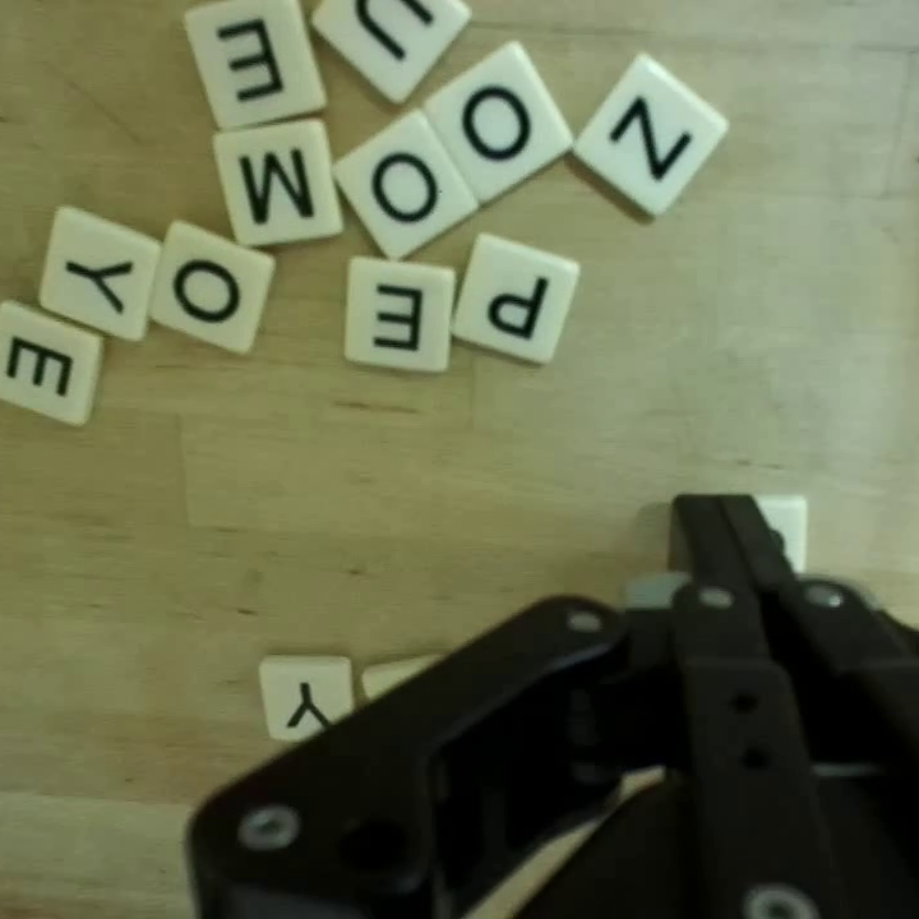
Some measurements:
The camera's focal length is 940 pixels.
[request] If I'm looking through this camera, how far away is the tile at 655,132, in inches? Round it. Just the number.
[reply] 6
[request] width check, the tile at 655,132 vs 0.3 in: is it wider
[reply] Yes
